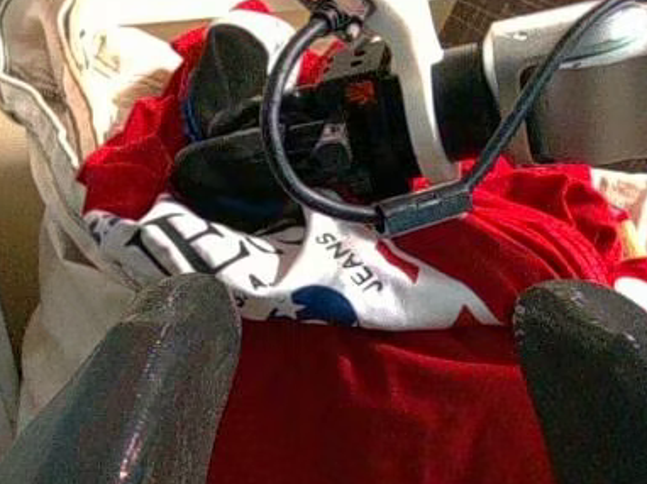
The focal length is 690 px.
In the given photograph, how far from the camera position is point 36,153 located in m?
0.360

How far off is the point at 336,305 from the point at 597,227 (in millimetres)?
146

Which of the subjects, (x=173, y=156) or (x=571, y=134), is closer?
(x=571, y=134)

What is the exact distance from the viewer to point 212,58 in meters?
0.365

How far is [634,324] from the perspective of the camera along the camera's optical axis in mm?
80

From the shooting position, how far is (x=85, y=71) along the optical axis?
0.399 metres

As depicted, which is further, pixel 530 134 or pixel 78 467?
pixel 530 134

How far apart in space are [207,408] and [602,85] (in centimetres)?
21.3

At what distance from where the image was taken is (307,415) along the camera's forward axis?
28.0cm

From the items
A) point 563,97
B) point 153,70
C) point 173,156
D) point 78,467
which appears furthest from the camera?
point 153,70

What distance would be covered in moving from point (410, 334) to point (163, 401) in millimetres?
215

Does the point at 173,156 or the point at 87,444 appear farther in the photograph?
the point at 173,156

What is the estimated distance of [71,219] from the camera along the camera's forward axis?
31.8 centimetres

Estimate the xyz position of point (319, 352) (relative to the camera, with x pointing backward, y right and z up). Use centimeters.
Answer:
(-27.5, -0.2, -4.5)

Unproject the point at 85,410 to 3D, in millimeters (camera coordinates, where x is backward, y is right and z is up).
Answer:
(-65, -23, -16)

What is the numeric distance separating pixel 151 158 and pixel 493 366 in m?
0.184

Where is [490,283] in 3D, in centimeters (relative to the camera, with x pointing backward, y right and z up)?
(-27.6, 6.6, -1.7)

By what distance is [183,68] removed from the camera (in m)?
0.393

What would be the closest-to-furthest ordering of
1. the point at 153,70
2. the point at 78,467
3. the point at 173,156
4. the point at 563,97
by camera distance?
the point at 78,467 → the point at 563,97 → the point at 173,156 → the point at 153,70

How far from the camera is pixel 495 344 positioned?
0.274m

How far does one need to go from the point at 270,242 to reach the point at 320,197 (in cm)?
6.4

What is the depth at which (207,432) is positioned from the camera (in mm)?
88

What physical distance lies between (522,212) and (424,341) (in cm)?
8.4
